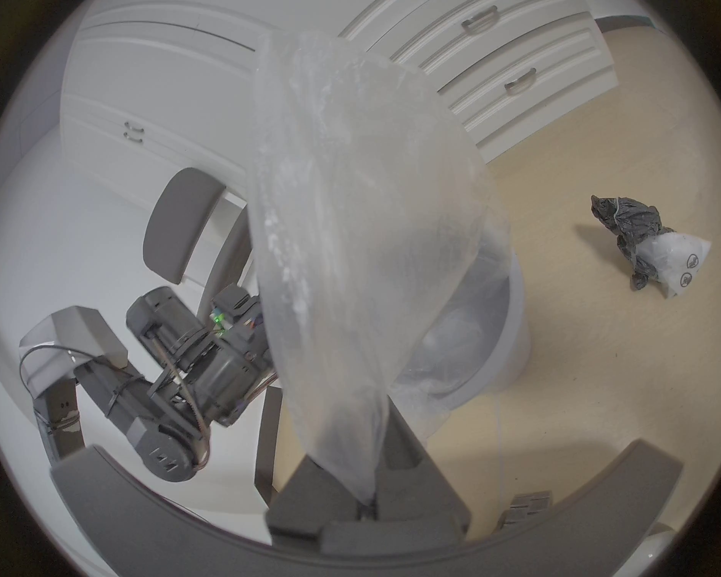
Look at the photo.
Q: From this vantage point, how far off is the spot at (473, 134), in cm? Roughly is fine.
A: 41
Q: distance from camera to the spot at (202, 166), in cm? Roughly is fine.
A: 49
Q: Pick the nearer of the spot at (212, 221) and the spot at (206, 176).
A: spot at (206, 176)
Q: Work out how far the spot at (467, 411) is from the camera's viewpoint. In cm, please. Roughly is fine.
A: 30
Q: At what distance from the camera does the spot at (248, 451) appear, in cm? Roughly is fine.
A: 68
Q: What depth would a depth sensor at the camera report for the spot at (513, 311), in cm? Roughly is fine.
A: 12
